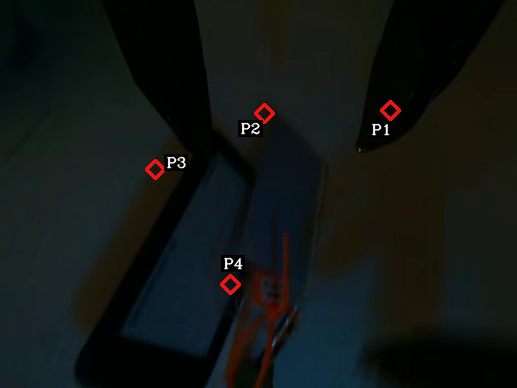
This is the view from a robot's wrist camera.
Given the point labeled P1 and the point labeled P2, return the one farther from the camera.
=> The point labeled P2, it's more distant.
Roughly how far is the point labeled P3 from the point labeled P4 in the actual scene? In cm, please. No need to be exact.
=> Approximately 8 centimetres.
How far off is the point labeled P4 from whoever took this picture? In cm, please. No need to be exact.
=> 18 centimetres, roughly.
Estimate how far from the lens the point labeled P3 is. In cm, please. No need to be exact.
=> I'd estimate 16 centimetres.
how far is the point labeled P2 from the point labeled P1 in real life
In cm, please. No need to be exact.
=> Estimated: 14 centimetres.
